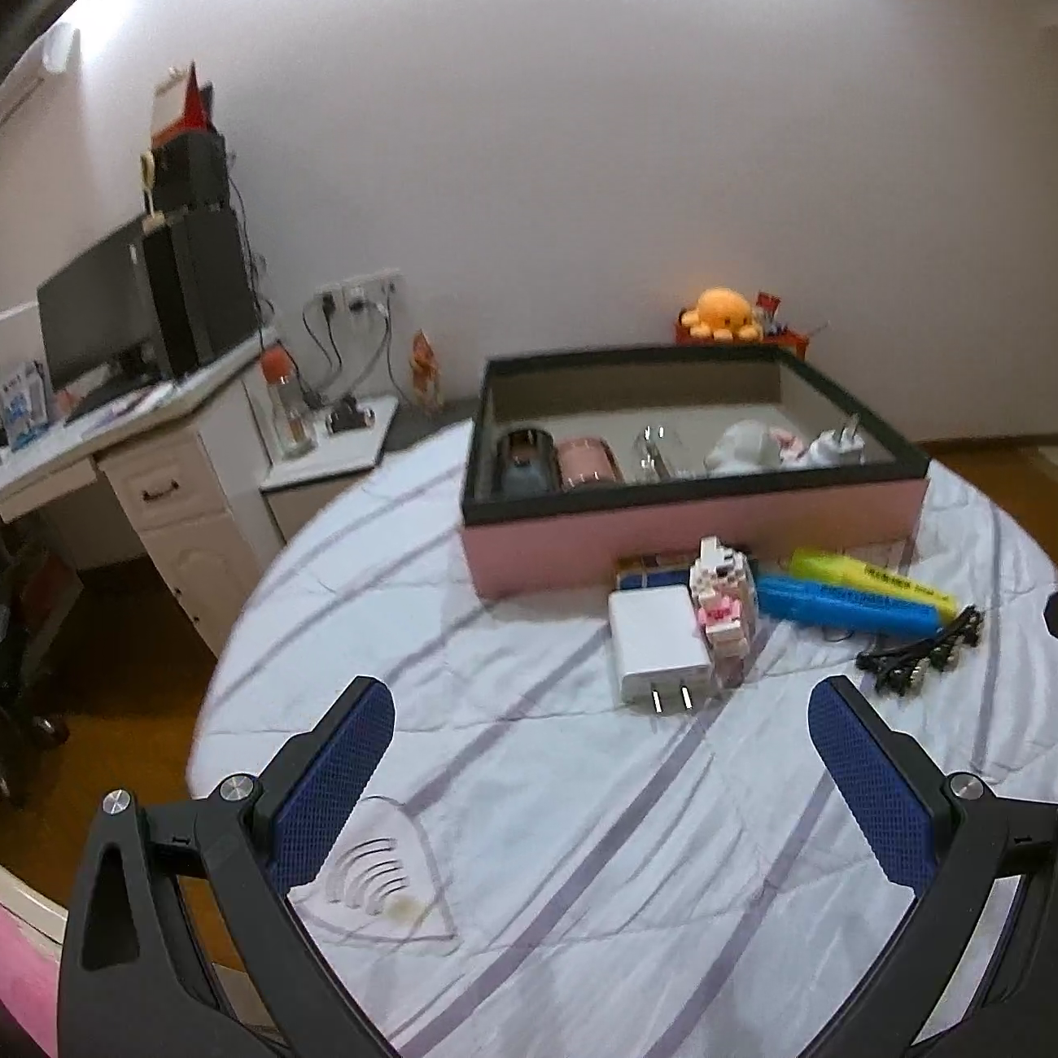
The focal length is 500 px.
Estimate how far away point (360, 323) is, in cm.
113.3
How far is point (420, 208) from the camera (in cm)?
100.5
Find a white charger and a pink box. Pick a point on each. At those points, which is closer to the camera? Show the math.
White charger: pixel (660, 652), depth ≈ 21.0 cm
Pink box: pixel (561, 538), depth ≈ 25.3 cm
Comparison: 21.0 < 25.3
Closer: white charger
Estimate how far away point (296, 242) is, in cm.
96.0
